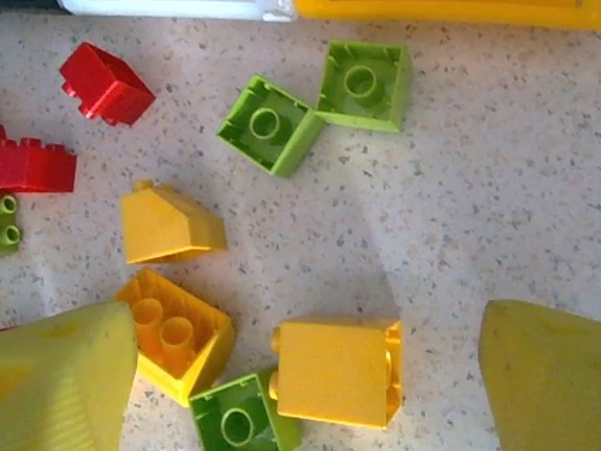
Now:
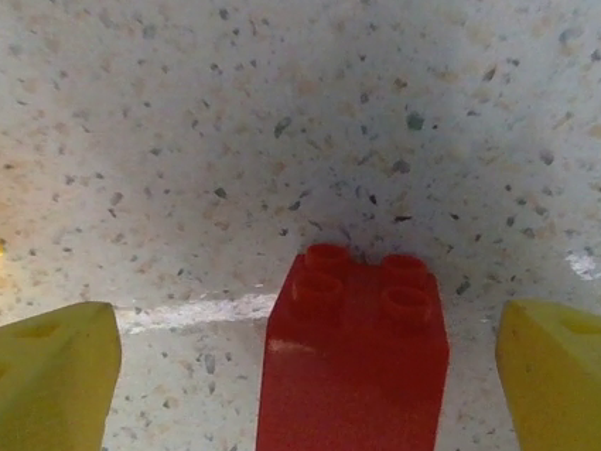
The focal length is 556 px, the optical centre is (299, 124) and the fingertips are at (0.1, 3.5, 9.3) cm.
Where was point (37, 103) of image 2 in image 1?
[465, 320]
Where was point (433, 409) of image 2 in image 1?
out of view
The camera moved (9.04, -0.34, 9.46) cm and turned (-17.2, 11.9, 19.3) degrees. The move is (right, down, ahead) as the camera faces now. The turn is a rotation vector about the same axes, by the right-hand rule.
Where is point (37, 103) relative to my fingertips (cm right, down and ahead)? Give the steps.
Same point in image 1: (465, 320)
Lens distortion: small
Without the rotation = (465, 320) rotated by (17.2, -11.9, -19.3) degrees = (365, 103)
Disparity in x = 365 − 37 = 328 px
Pixels from centre = 365 − 299 = 66 px
Depth = (focal length × move right − pixels from centre × move ahead) ÷ disparity = (556 × 9.04 − 66 × 9.46) ÷ 328 = (5026.24 − 624.36) ÷ 328 = 4401.88 ÷ 328 = 13.4 cm
Right of the camera = (x − centre x) × depth ÷ focal length = (37 − 299) × 13.4 ÷ 556 = -6.3 cm
Down from the camera = (y − centre y) × depth ÷ focal length = (103 − 124) × 13.4 ÷ 556 = -0.5 cm
From the fingertips = (right, down, depth) − fingertips = (-6.3, -0.5, 13.4) − (0.1, 3.5, 9.3) = (-6.4, -4.0, 4.1) cm
Between the fingers? no
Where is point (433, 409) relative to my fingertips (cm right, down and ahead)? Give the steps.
Same point in image 1: out of view, so can't triangulate
Estimated depth ≈ 9.6 cm
Right of the camera = (x − centre x) × depth ÷ focal length = (433 − 299) × 9.6 ÷ 556 = 2.3 cm
Down from the camera = (y − centre y) × depth ÷ focal length = (409 − 124) × 9.6 ÷ 556 = 4.9 cm
From the fingertips = (right, down, depth) − fingertips = (2.3, 4.9, 9.6) − (0.1, 3.5, 9.3) = (2.2, 1.4, 0.3) cm
Between the fingers? maybe
